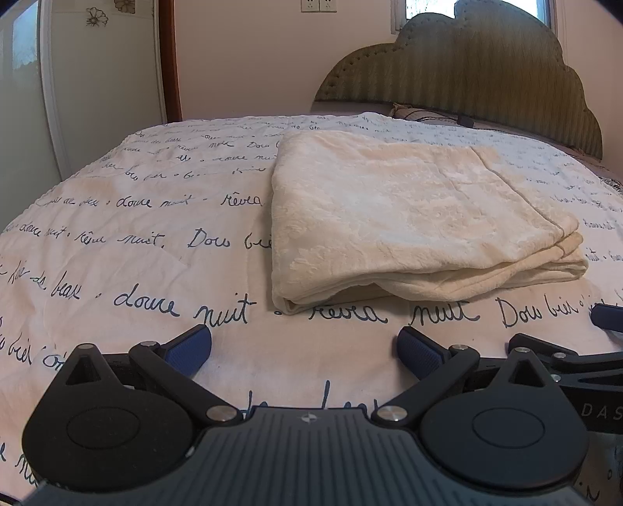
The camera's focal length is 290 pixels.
* **nearest pick (the green padded headboard near (486, 78), the white bedspread near (116, 249)):** the white bedspread
* **depth difference (the cream pants near (409, 217) farther than the spot at pixel (447, 330)):** 4.6 cm
* **nearer of the spot at pixel (340, 317) and the spot at pixel (344, 58):** the spot at pixel (340, 317)
* **straight-line distance the green padded headboard near (486, 78) to the cream pants near (409, 217):** 160.0 cm
* **the spot at pixel (408, 257) distance from lens:** 14.5 cm
* **greater camera distance (the spot at pixel (138, 356), the spot at pixel (428, 321)):** the spot at pixel (428, 321)
* **depth reading for the spot at pixel (551, 265):** 17.7 cm
